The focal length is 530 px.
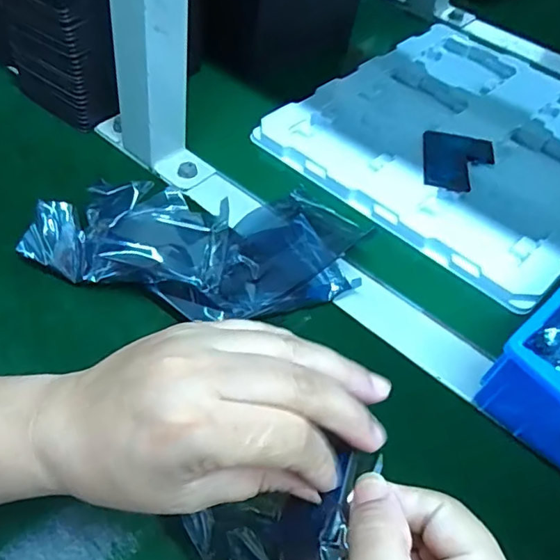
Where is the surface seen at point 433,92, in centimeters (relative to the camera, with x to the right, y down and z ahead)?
(15.3, -19.0, 61.1)

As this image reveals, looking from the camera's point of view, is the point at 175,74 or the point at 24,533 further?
the point at 175,74

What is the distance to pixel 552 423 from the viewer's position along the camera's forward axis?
32.2 centimetres

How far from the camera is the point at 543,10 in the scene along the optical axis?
83.0cm

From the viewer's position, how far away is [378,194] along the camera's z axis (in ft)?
1.574

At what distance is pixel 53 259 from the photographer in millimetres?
362

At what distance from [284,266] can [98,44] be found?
0.781ft

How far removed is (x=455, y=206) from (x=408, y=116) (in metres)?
0.140

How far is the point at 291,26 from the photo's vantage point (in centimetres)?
59.0

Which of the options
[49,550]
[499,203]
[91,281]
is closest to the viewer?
[49,550]

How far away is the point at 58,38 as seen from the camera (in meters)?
0.442

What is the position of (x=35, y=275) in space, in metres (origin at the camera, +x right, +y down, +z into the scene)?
(-0.175, -0.003, 0.365)

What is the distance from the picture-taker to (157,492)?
0.591ft

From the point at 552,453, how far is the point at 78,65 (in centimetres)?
45.3

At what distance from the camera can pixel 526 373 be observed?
316 millimetres

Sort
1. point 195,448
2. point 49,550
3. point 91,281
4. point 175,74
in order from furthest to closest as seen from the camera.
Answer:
1. point 175,74
2. point 91,281
3. point 49,550
4. point 195,448

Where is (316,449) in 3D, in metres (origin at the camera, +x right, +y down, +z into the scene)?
(0.012, 0.059, 0.182)

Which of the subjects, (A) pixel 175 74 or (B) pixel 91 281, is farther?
(A) pixel 175 74

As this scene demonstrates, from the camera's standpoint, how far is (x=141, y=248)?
36.9cm

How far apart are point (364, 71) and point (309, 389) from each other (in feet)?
1.624

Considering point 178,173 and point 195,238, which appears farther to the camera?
point 178,173

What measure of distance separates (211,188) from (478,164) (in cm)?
23.7

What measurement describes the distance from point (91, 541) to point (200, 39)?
1.584ft
